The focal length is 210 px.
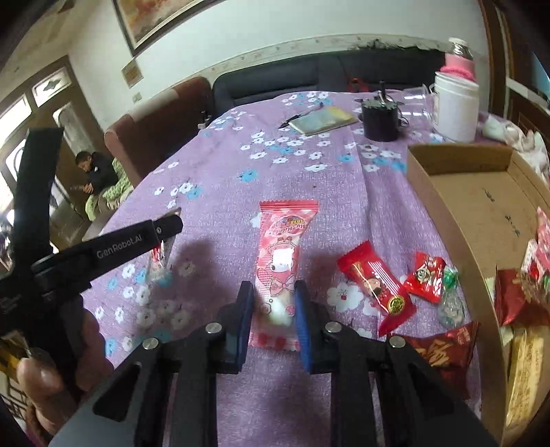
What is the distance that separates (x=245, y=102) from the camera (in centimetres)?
129.0

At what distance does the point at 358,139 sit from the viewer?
282 millimetres

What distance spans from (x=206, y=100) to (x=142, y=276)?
1683 mm

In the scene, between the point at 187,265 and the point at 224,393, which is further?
the point at 187,265

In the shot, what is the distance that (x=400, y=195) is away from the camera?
18.4 centimetres

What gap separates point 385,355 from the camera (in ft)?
0.207

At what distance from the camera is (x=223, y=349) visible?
0.071m

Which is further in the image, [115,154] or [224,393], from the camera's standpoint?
[115,154]

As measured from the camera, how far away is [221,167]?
31.5cm

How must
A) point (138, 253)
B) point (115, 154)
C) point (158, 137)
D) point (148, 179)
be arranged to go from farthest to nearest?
point (158, 137) → point (115, 154) → point (148, 179) → point (138, 253)

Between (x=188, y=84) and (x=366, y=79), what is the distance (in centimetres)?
130.7

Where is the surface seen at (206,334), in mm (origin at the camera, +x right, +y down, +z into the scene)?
(-26, 41, 73)

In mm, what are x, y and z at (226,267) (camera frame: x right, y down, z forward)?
(-42, 33, 188)

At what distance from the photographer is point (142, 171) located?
1.114 metres

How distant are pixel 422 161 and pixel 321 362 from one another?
0.716 ft

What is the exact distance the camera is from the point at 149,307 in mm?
178

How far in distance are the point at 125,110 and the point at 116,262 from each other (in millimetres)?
2967
